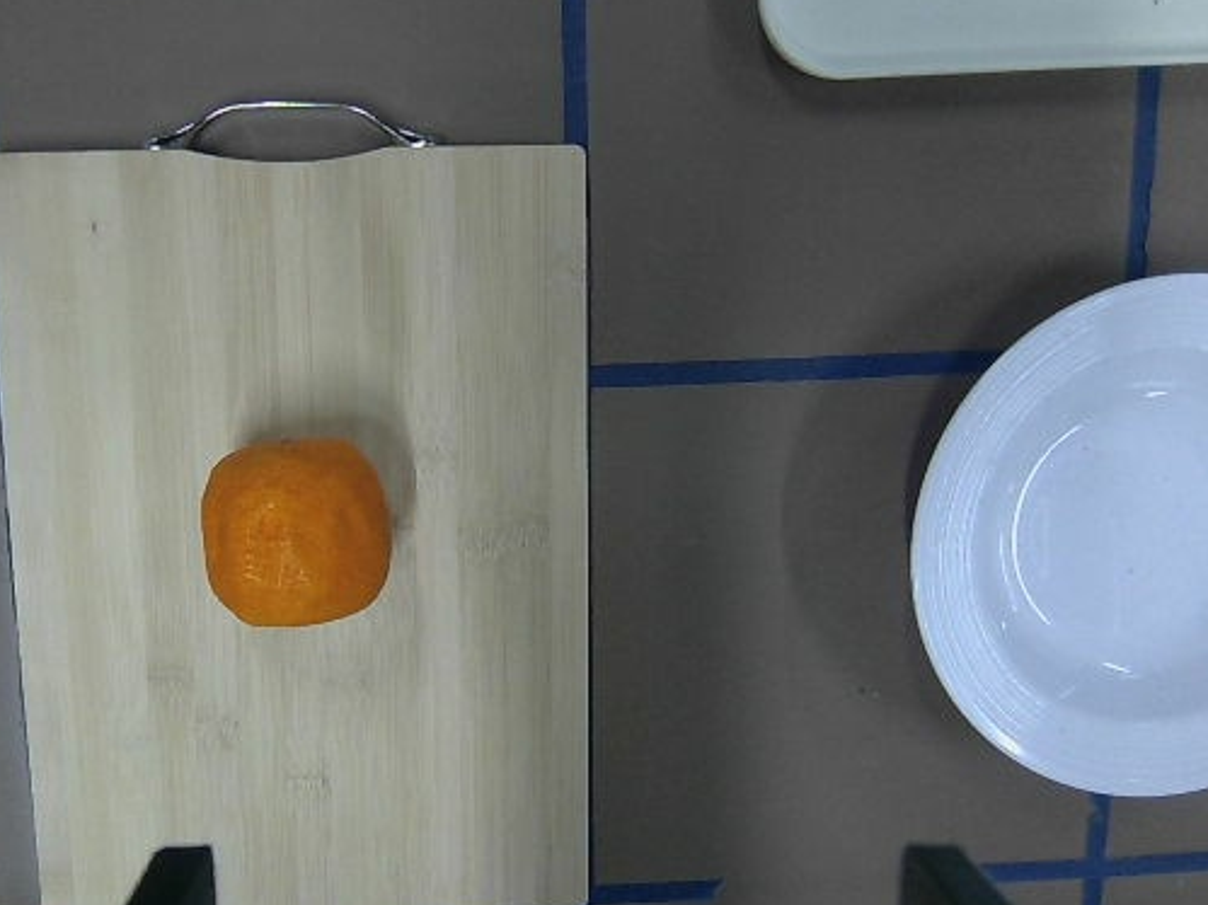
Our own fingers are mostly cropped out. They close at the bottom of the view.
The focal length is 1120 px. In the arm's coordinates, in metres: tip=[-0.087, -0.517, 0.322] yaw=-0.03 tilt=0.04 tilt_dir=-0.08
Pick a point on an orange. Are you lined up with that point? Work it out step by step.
Orange: at (296, 516)
Going straight down, the gripper lands at: (466, 525)
Offset right in the image ≈ -0.063 m
Offset up in the image ≈ 0.015 m
Image right, in the arm's axes = (cos(yaw), sin(yaw)) = (cos(-0.03), sin(-0.03)) = (1.000, -0.030)
Image up, in the arm's axes = (-sin(yaw), cos(yaw)) = (0.030, 1.000)
Move = offset right · image right + offset up · image up = -0.063 · (1.000, -0.030) + 0.015 · (0.030, 1.000) = (-0.063, 0.017) m
New position = tip + move = (-0.087, -0.517) + (-0.063, 0.017) = (-0.150, -0.500) m
Distance to move = √((-0.063)² + 0.017²) = 0.065 m
Lined up (within 0.02 m)? 0.065 ≥ 0.02, so no
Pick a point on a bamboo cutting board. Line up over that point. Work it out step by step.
Bamboo cutting board: at (383, 761)
Going straight down, the gripper lands at: (466, 525)
Offset right in the image ≈ -0.038 m
Offset up in the image ≈ -0.103 m
Image right, in the arm's axes = (cos(yaw), sin(yaw)) = (cos(-0.03), sin(-0.03)) = (1.000, -0.030)
Image up, in the arm's axes = (-sin(yaw), cos(yaw)) = (0.030, 1.000)
Move = offset right · image right + offset up · image up = -0.038 · (1.000, -0.030) + (-0.103) · (0.030, 1.000) = (-0.041, -0.102) m
New position = tip + move = (-0.087, -0.517) + (-0.041, -0.102) = (-0.128, -0.619) m
Distance to move = √((-0.041)² + (-0.102)²) = 0.110 m
Lined up before the move (within 0.02 m)? 0.110 ≥ 0.02, so no
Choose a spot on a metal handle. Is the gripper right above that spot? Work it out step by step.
Metal handle: at (182, 141)
Going straight down, the gripper lands at: (466, 525)
Offset right in the image ≈ -0.112 m
Offset up in the image ≈ 0.159 m
Image right, in the arm's axes = (cos(yaw), sin(yaw)) = (cos(-0.03), sin(-0.03)) = (1.000, -0.030)
Image up, in the arm's axes = (-sin(yaw), cos(yaw)) = (0.030, 1.000)
Move = offset right · image right + offset up · image up = -0.112 · (1.000, -0.030) + 0.159 · (0.030, 1.000) = (-0.107, 0.162) m
New position = tip + move = (-0.087, -0.517) + (-0.107, 0.162) = (-0.194, -0.355) m
Distance to move = √((-0.107)² + 0.162²) = 0.194 m
Lined up (within 0.02 m)? 0.194 ≥ 0.02, so no
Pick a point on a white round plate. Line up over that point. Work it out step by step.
White round plate: at (1071, 528)
Going straight down, the gripper lands at: (466, 525)
Offset right in the image ≈ 0.264 m
Offset up in the image ≈ -0.010 m
Image right, in the arm's axes = (cos(yaw), sin(yaw)) = (cos(-0.03), sin(-0.03)) = (1.000, -0.030)
Image up, in the arm's axes = (-sin(yaw), cos(yaw)) = (0.030, 1.000)
Move = offset right · image right + offset up · image up = 0.264 · (1.000, -0.030) + (-0.010) · (0.030, 1.000) = (0.264, -0.018) m
New position = tip + move = (-0.087, -0.517) + (0.264, -0.018) = (0.177, -0.535) m
Distance to move = √(0.264² + (-0.018)²) = 0.265 m
Lined up before the move (within 0.02 m)? 0.265 ≥ 0.02, so no
